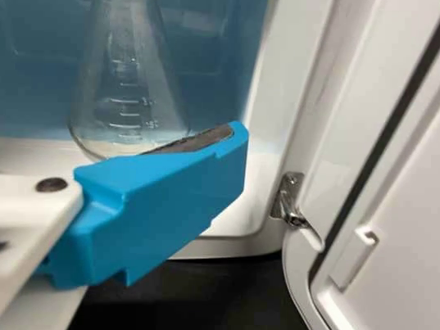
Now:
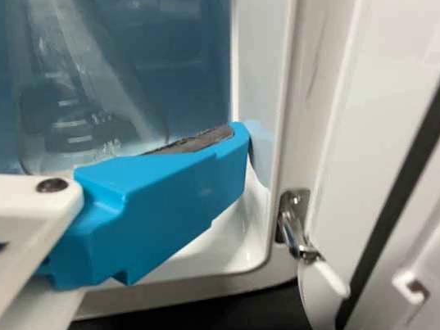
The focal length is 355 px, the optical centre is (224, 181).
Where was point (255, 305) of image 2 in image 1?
[244, 268]
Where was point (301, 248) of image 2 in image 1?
[292, 215]
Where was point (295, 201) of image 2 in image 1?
[292, 182]
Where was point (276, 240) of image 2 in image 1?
[271, 214]
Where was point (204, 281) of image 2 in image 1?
[209, 240]
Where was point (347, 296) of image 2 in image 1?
[321, 250]
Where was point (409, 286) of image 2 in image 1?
[366, 234]
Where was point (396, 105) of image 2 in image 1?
[373, 111]
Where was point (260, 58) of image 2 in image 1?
[284, 74]
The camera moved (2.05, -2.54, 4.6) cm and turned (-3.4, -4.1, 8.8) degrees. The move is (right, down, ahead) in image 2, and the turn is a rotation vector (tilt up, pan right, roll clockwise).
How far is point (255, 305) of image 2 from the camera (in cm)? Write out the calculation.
Match in image 1: (244, 268)
Lens distortion: small
Without the rotation = (244, 268) rotated by (3.4, 4.1, -8.8) degrees = (281, 241)
Shift in y = 241 - 305 = -64 px
Pixels from centre = 241 - 181 = 60 px
Depth = (focal length * move down - pixels from centre * move ahead) / shift = (355 * (-2.54) - 60 * 4.6) / (-64) = (-901.7 - 276) / (-64) = -1177.7 / (-64) = 18.4 cm
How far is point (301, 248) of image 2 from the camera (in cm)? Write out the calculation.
Match in image 1: (292, 215)
Lens distortion: small
Without the rotation = (292, 215) rotated by (3.4, 4.1, -8.8) degrees = (321, 181)
Shift in y = 181 - 248 = -67 px
Pixels from centre = 181 - 181 = 0 px
Depth = (focal length * move down - pixels from centre * move ahead) / shift = (355 * (-2.54) - 0 * 4.6) / (-67) = (-901.7 - 0) / (-67) = -901.7 / (-67) = 13.5 cm
